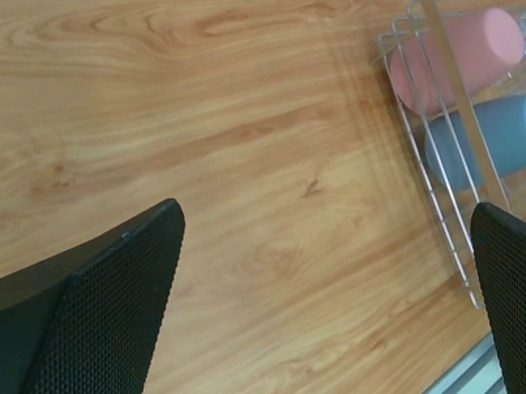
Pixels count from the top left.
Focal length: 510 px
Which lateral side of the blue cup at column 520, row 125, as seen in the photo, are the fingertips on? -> Left
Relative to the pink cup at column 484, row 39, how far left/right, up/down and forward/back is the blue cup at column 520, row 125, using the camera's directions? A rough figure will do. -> Right 1 inch, down 3 inches, back 0 inches
